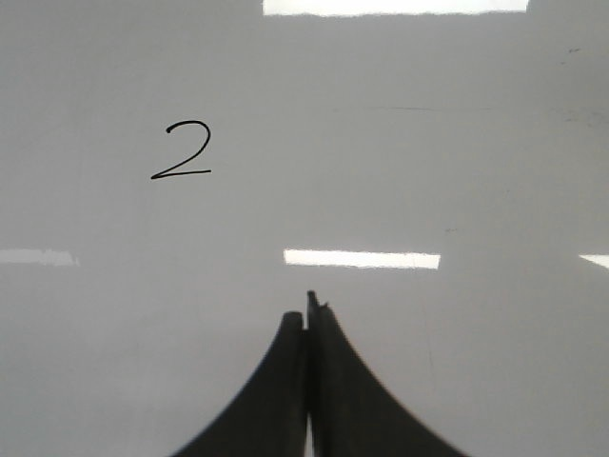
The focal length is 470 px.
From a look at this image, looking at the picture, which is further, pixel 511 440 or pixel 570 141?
pixel 570 141

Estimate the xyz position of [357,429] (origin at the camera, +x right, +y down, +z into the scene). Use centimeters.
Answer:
(0.8, 3.0, 6.7)

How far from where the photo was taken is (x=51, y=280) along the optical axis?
0.370 metres

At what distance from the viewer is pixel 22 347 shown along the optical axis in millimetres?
363

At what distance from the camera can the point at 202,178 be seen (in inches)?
14.87

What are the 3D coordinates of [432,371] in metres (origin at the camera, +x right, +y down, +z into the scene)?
(0.095, 0.111, 0.341)

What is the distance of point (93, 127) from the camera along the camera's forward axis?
0.391 metres

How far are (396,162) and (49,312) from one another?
294 millimetres

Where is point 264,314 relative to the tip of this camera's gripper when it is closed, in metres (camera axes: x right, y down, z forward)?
(-0.031, 0.042, 0.239)

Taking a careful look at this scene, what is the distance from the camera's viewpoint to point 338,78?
1.267 feet

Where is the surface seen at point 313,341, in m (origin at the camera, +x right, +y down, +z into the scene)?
(0.002, 0.025, 0.095)

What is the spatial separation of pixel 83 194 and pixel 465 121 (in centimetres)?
31.2

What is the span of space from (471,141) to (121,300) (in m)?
0.299

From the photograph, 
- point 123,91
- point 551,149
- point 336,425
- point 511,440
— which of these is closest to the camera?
point 336,425

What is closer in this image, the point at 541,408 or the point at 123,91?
the point at 541,408

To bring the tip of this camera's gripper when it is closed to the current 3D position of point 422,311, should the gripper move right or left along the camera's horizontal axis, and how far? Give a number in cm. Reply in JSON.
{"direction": "right", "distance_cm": 8.7}

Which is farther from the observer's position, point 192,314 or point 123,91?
point 123,91

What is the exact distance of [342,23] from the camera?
394 millimetres

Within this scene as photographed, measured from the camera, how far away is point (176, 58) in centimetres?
39.8

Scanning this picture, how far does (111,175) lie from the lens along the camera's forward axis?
15.07 inches

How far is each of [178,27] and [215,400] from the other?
305mm

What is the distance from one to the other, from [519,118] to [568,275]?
125mm

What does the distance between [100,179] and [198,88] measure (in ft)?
0.359

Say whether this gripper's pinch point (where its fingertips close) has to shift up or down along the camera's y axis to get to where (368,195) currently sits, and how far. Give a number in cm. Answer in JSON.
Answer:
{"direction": "up", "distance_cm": 4.9}

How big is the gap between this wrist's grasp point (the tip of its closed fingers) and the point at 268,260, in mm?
248

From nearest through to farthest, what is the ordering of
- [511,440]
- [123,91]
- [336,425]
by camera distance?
[336,425]
[511,440]
[123,91]

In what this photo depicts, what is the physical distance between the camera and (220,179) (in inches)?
14.84
